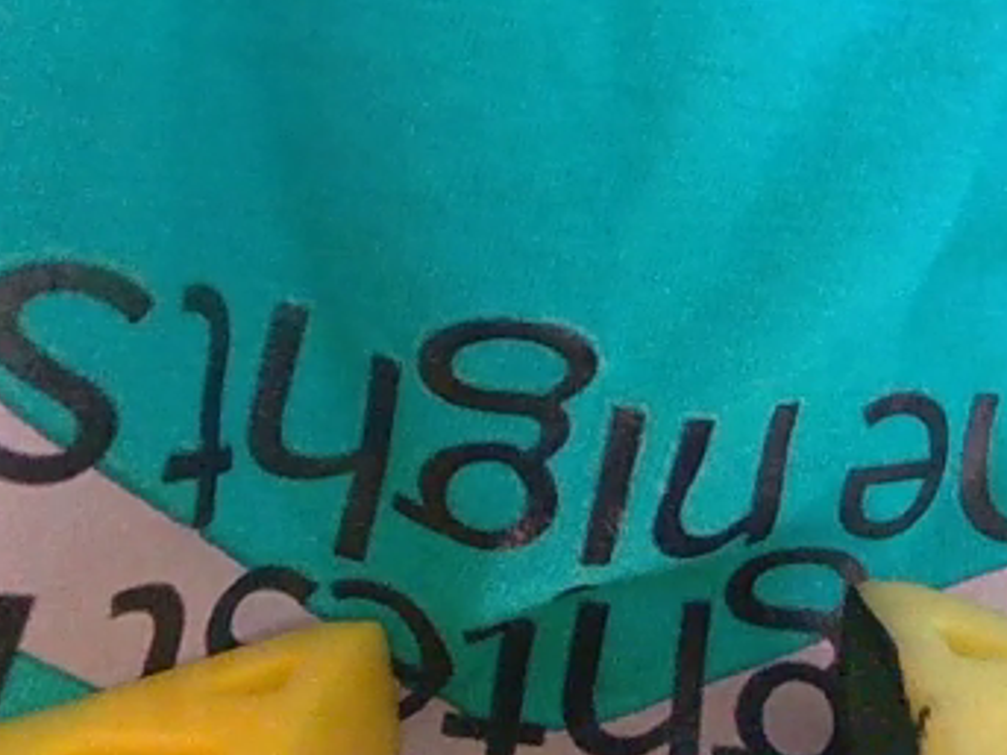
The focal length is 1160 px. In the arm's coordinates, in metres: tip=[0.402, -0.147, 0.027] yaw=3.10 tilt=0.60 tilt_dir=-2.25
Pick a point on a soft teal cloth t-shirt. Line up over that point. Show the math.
Soft teal cloth t-shirt: at (632, 83)
Spot straight below the gripper: (610, 647)
Offset right in the picture ≈ 0.002 m
Offset up in the picture ≈ 0.046 m
Picture right, in the arm's axes = (cos(yaw), sin(yaw)) = (cos(3.10), sin(3.10)) = (-0.999, 0.042)
Picture up, in the arm's axes = (-sin(yaw), cos(yaw)) = (-0.042, -0.999)
Move = offset right * picture right + offset up * picture up = 0.002 * (-0.999, 0.042) + 0.046 * (-0.042, -0.999) = (-0.004, -0.046) m
New position = tip + move = (0.402, -0.147) + (-0.004, -0.046) = (0.398, -0.193) m
Length of the move = sqrt((-0.004)^2 + (-0.046)^2) = 0.046 m
Lined up before moving (within 0.02 m)? 0.046 >= 0.02, so no
